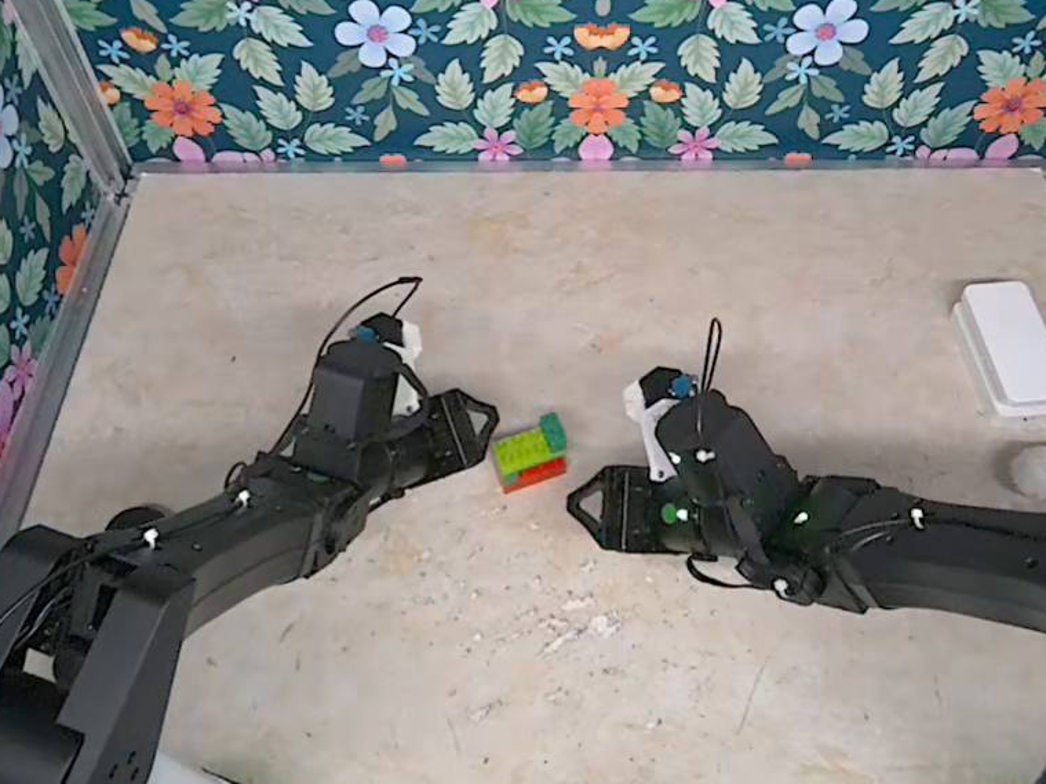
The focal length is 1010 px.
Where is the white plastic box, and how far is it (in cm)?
(1005, 329), 101.7 cm
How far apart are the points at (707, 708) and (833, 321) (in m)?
0.434
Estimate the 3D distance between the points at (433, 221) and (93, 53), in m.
0.425
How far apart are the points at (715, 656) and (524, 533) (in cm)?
20.0
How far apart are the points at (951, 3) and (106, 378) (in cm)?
97.8
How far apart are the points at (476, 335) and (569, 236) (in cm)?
16.8
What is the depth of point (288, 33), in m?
1.116
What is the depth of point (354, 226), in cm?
116.7
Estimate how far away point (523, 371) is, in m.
1.038
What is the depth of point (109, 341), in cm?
107.8
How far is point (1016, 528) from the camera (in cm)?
55.0
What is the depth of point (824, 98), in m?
1.192
